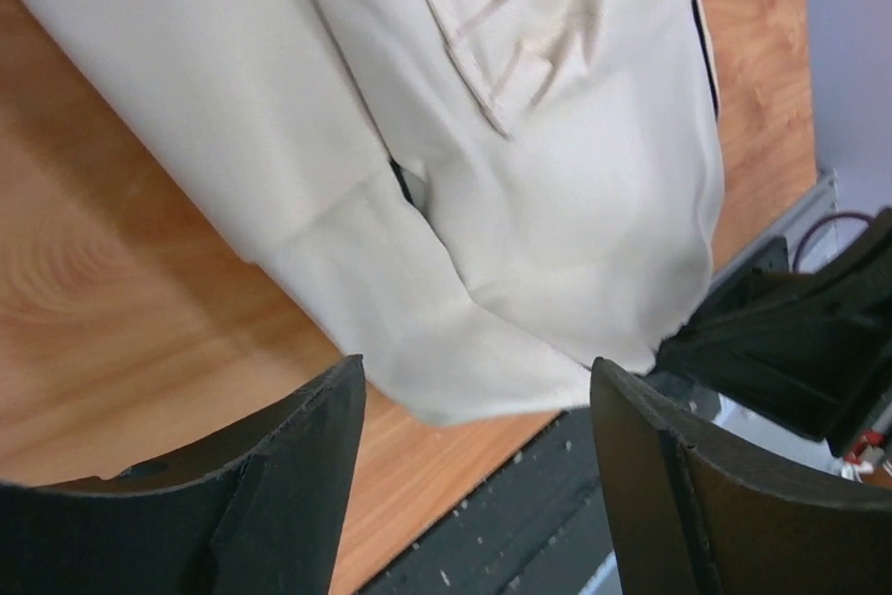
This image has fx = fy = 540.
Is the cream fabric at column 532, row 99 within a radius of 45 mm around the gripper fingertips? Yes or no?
no
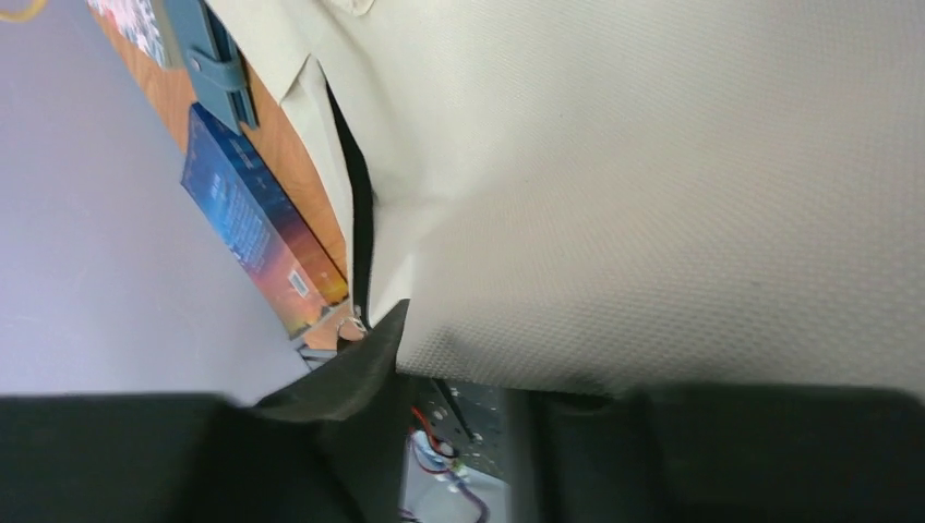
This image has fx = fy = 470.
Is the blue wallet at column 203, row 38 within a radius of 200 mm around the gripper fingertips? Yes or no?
no
